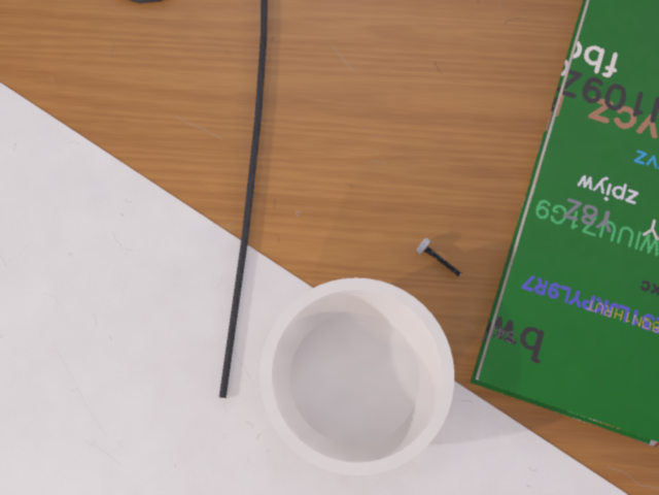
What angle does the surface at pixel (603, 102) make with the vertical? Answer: Around 90°
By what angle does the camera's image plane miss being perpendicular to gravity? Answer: Around 13°
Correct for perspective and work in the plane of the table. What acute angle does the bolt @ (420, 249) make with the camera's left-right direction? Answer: Around 39°
